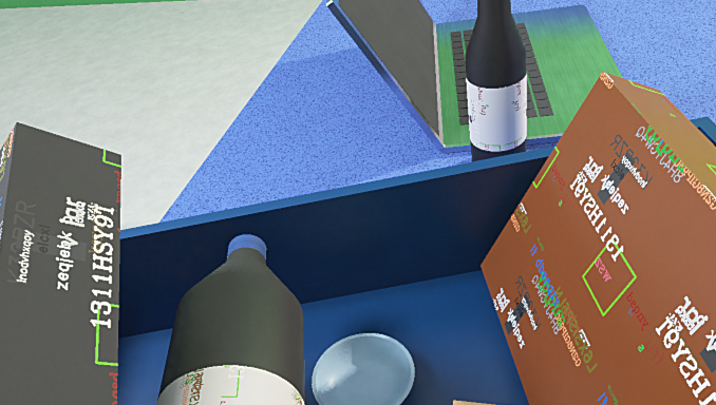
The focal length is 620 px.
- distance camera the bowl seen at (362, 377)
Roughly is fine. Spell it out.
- Fifty centimetres.
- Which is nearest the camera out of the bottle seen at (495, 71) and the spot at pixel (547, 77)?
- The bottle seen at (495, 71).
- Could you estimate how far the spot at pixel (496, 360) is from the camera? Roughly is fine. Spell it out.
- Fifty centimetres.
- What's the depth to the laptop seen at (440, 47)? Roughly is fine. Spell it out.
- Ninety-three centimetres.
